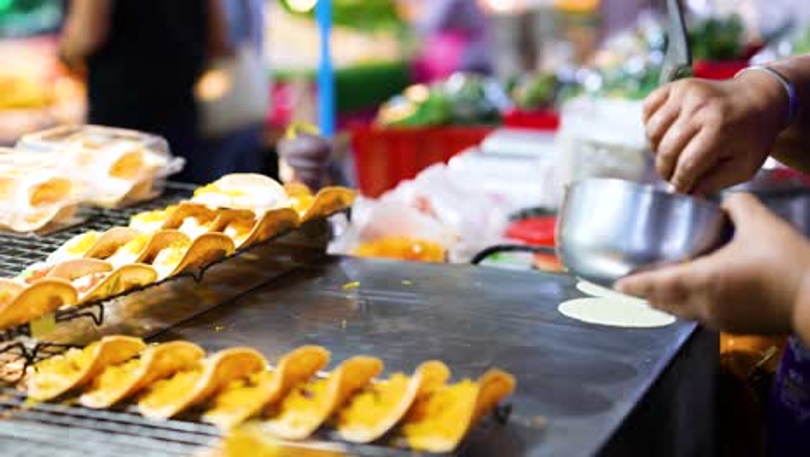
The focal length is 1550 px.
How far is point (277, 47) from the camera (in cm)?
425.0
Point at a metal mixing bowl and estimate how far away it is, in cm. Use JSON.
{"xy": [632, 229], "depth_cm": 119.8}
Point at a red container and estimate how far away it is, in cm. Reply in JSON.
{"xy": [405, 153], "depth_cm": 293.6}
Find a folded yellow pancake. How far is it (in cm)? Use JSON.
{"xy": [199, 383], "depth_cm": 117.9}
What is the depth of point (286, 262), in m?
1.520
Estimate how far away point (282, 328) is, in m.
1.360
